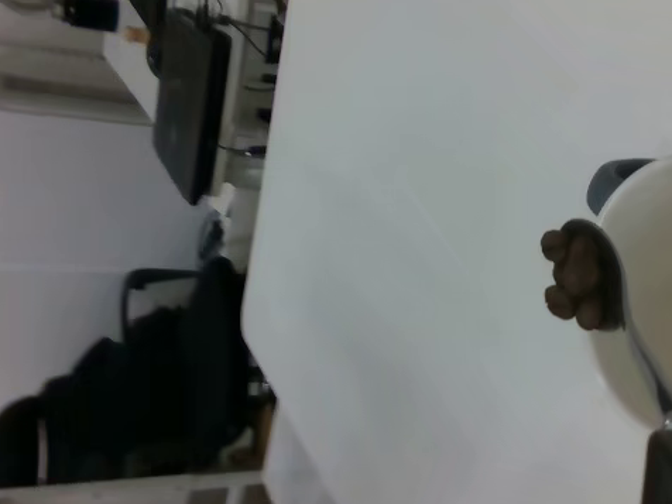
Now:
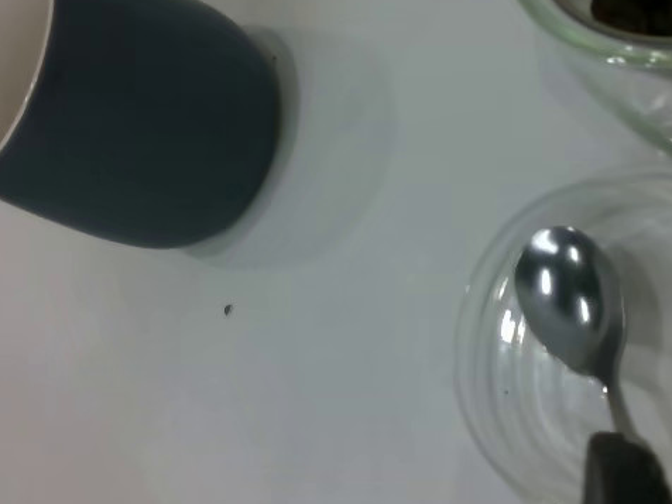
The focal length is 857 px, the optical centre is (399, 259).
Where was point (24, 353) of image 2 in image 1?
[588, 455]
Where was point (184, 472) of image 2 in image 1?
out of view
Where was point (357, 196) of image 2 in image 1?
out of view
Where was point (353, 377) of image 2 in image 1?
out of view
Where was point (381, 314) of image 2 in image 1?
out of view
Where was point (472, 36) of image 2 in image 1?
out of view
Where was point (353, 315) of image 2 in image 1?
out of view
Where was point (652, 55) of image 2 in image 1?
out of view
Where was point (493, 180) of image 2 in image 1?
out of view
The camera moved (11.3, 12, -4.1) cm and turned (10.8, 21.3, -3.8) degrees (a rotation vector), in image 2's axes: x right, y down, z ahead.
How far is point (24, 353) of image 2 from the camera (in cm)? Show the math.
Same point in image 1: (588, 455)
Lens distortion: small
Corrected for the turn = (588, 455) rotated by (-10.8, -21.3, 3.8) degrees = (246, 636)
Disparity in y = 636 − 353 = 283 px
Pixels from centre = 636 − 259 = 377 px
Depth = (focal length × move down − pixels from centre × move ahead) / disparity = (857 × 12 − 377 × (-4.1)) / 283 = (10284 − (-1545.7)) / 283 = 11829.7 / 283 = 41.8 cm
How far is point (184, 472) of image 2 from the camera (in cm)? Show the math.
Same point in image 1: out of view, so can't triangulate
Depth ≈ 31.6 cm
